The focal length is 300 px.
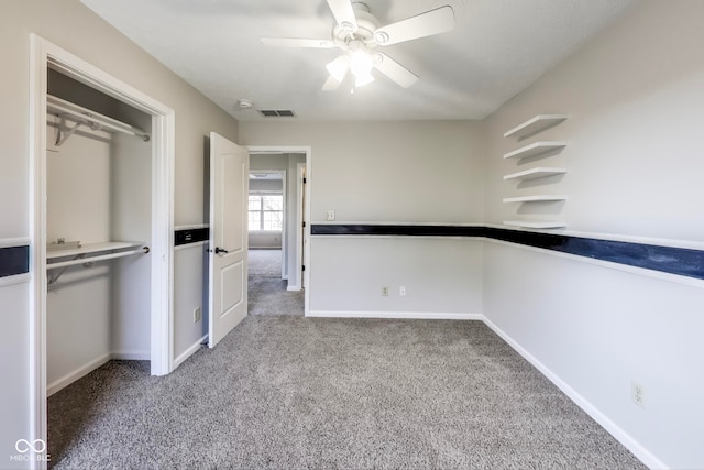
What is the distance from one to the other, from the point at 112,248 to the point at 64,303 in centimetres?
49

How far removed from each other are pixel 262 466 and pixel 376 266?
231cm

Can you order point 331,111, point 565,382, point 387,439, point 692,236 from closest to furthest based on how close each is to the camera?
1. point 692,236
2. point 387,439
3. point 565,382
4. point 331,111

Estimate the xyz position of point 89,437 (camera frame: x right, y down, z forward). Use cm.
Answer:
(-141, 109, 164)

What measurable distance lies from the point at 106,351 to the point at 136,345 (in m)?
0.22

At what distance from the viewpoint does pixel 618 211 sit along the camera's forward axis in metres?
1.67

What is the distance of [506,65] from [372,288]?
2453 millimetres

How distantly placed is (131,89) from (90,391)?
2.01 meters

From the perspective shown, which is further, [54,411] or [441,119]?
[441,119]

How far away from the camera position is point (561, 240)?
2062 millimetres

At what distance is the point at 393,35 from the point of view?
147 centimetres

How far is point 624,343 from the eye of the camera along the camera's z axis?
5.38 feet

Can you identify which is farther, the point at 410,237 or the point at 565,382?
the point at 410,237

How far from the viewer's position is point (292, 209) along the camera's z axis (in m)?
4.99

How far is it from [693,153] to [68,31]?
2.99 m

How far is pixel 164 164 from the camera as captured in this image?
2230 mm

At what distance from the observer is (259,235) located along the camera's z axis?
34.0 feet

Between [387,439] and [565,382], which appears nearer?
[387,439]

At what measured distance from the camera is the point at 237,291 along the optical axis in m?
3.21

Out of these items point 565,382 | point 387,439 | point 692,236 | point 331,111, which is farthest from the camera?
point 331,111

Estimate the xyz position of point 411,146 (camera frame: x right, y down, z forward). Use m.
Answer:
(0.69, -1.01, 3.47)

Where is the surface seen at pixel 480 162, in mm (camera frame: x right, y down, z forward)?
(1456, -825, 3449)

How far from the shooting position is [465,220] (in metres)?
3.49
